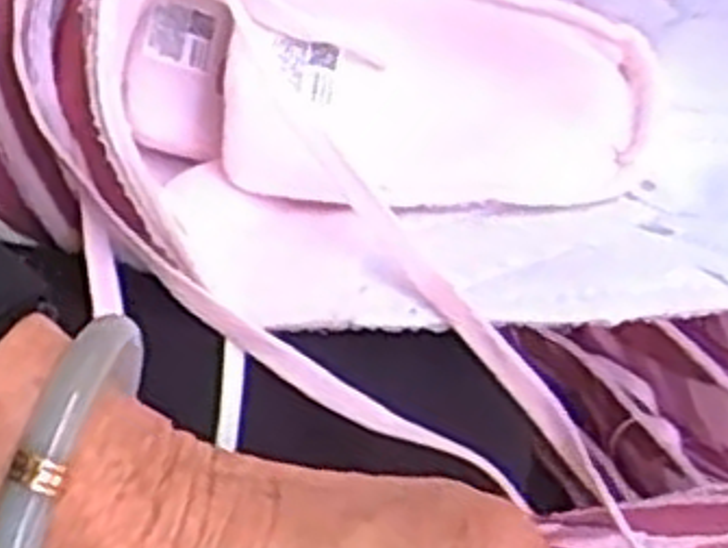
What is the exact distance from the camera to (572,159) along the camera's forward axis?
404 mm

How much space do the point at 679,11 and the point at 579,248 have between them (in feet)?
0.271

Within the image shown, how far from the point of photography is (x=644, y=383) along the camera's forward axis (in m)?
0.628

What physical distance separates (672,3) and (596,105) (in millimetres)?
37

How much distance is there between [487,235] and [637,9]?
0.086 meters

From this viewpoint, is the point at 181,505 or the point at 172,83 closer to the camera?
the point at 181,505

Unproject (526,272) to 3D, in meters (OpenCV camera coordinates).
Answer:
(0.045, -0.001, 0.371)

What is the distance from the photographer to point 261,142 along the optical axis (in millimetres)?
391

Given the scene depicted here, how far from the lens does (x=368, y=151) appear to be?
40.0cm

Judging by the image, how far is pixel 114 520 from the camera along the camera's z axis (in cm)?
23.1

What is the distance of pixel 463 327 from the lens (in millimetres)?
356

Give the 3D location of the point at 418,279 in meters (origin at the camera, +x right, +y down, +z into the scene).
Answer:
(0.015, 0.001, 0.367)

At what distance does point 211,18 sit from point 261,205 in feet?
0.283

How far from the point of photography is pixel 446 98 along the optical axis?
40.7 centimetres

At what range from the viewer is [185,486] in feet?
0.798

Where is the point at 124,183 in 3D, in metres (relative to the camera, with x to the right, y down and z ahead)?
(-0.064, -0.024, 0.340)

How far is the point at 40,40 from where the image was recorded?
1.145 feet

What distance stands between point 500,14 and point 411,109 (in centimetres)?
4.1

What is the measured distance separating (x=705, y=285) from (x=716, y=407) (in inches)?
9.85

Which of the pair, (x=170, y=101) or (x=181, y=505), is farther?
(x=170, y=101)
